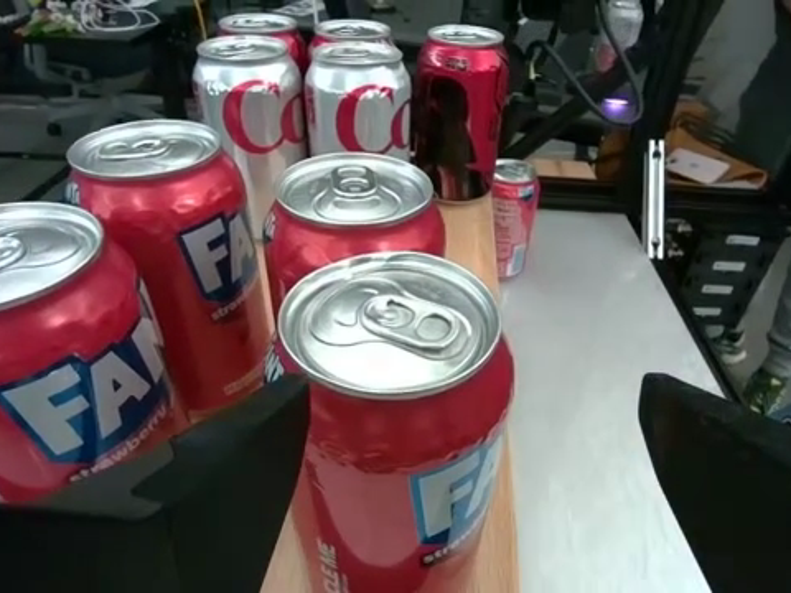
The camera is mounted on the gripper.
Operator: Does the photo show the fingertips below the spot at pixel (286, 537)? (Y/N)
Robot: N
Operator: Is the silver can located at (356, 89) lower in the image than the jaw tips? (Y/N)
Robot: N
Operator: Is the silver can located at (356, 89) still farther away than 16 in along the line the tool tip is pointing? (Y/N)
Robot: N
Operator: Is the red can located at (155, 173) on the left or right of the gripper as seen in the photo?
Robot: left
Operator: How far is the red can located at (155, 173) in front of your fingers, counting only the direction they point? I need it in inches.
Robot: 3.7 in
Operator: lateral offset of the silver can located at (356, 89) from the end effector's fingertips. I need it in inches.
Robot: left 1.9 in
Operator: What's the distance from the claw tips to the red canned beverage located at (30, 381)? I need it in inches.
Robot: 4.4 in
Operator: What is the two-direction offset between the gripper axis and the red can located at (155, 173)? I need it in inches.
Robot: left 4.1 in, then up 1.4 in
